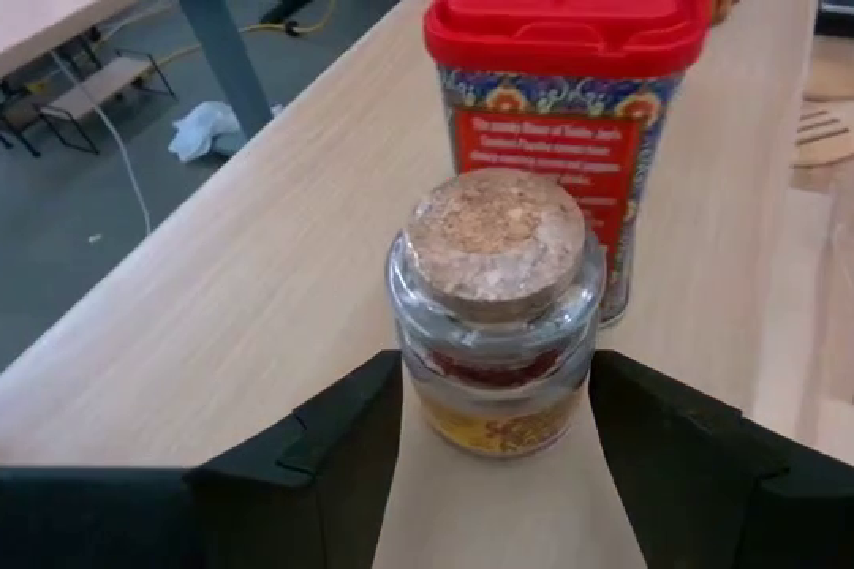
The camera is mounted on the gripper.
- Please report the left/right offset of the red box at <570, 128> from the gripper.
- Right: 1.5 centimetres
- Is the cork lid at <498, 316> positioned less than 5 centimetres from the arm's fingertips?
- Yes
